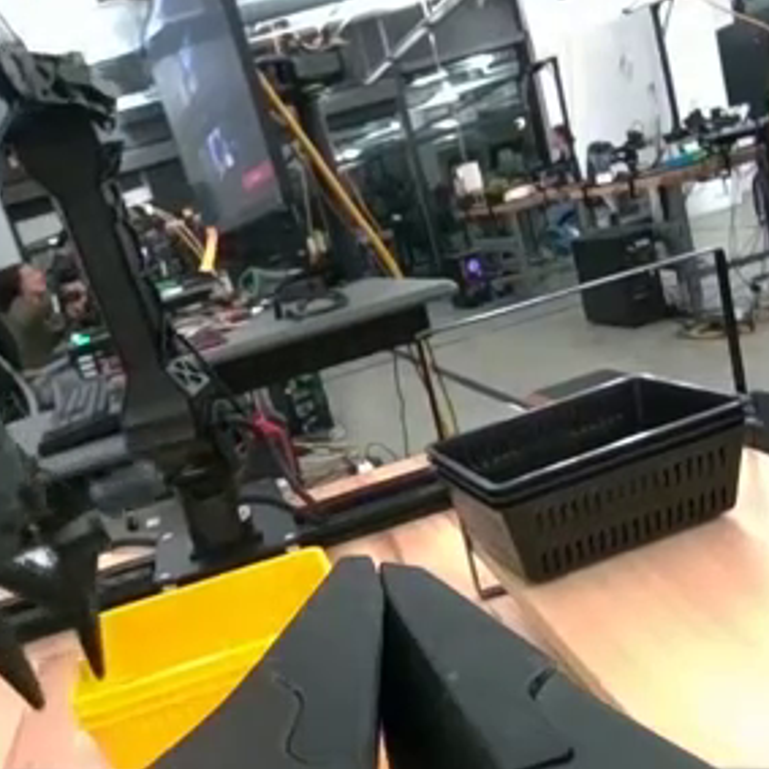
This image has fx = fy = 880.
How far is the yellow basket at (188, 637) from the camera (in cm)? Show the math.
Physical size ≈ 15.8 cm
Edge pixels: (84, 729), (277, 558)
Apparent size = √((277 - 84)² + (729 - 558)²) = 258 px
Distance = focal length × physical size / apparent size = 880 × 15.8 / 258 = 53.9 cm
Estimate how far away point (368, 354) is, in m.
1.139
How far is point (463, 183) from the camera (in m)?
4.383
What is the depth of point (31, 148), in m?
0.657
